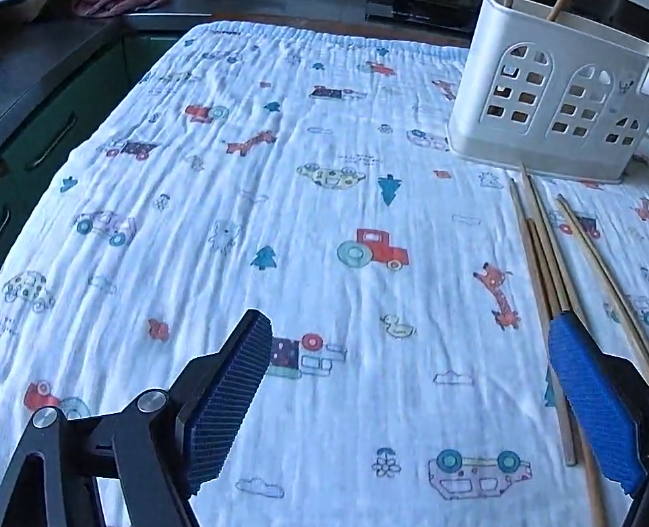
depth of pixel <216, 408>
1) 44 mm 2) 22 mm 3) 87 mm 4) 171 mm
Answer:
3
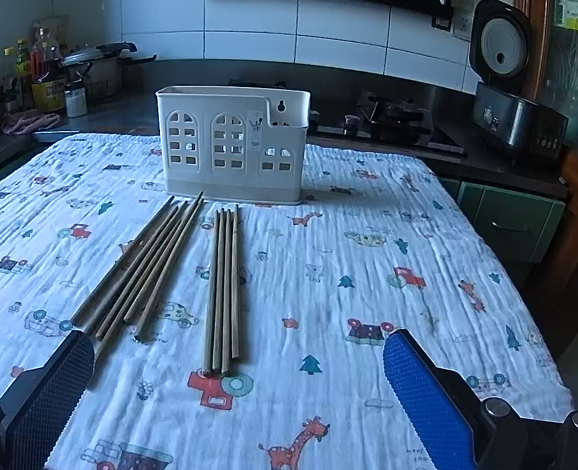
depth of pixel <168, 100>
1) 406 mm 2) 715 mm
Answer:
1
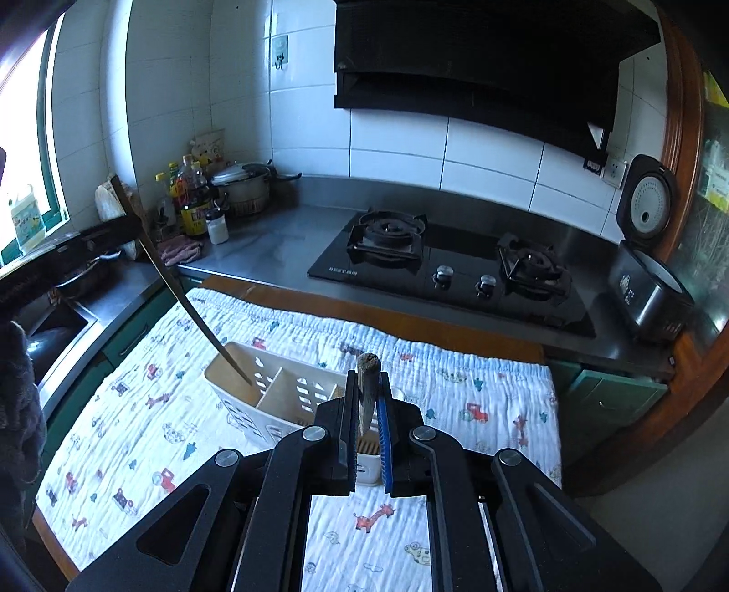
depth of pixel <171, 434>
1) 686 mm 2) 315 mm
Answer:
2
